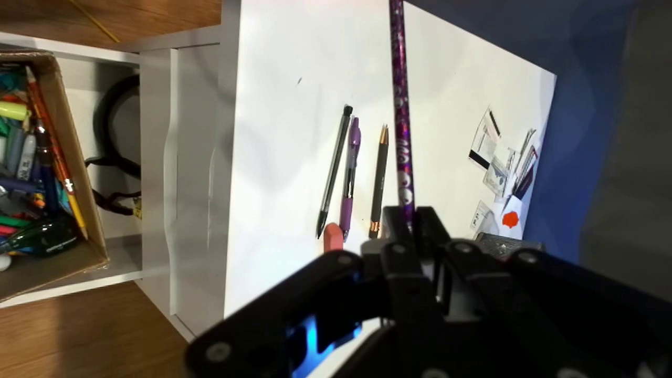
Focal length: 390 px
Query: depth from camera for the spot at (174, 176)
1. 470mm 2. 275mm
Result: 1
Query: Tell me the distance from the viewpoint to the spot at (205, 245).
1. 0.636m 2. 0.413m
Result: 2
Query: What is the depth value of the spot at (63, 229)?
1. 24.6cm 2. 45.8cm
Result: 2
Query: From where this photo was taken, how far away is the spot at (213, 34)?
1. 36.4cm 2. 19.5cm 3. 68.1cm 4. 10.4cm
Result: 1
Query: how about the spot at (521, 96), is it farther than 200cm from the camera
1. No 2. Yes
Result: 1
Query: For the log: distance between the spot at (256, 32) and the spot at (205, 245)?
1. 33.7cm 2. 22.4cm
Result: 2
